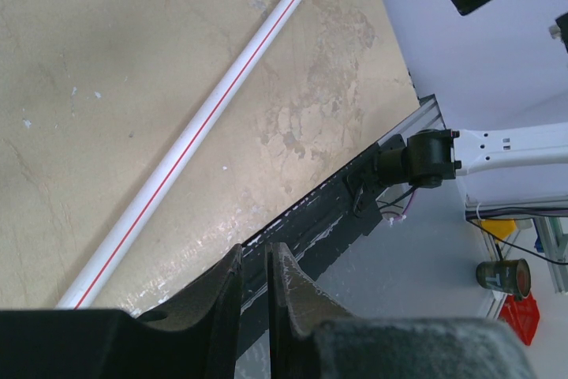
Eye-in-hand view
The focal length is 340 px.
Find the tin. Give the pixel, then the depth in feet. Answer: (503, 276), 2.5 feet
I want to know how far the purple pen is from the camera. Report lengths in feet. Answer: not in the image
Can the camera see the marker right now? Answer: no
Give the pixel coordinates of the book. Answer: not found
